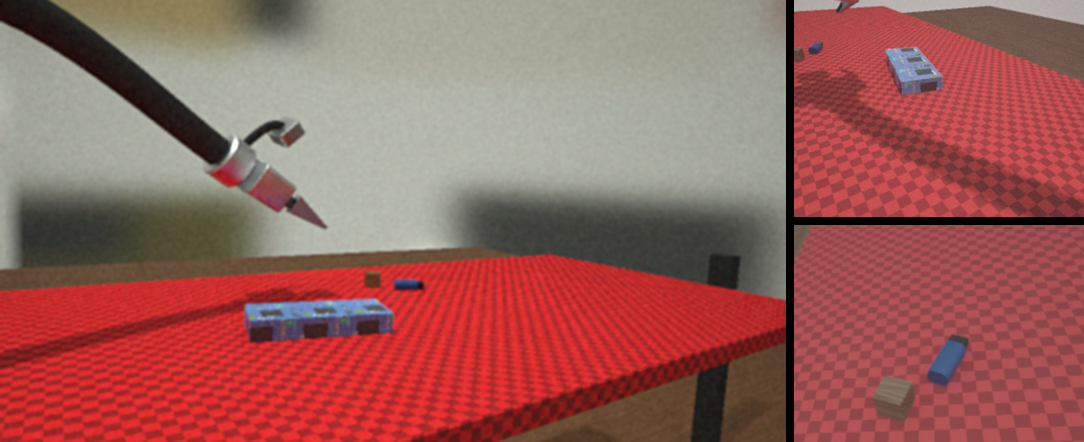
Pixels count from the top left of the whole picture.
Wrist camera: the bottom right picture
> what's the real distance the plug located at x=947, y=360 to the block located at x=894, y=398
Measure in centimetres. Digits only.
6.6
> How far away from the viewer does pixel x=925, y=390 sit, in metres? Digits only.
0.323
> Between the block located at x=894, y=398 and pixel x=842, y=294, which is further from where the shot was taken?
pixel x=842, y=294
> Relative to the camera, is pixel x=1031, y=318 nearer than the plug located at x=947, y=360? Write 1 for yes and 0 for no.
0
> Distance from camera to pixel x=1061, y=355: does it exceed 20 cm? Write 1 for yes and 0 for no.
1
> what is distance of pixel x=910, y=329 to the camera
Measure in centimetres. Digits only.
38.8
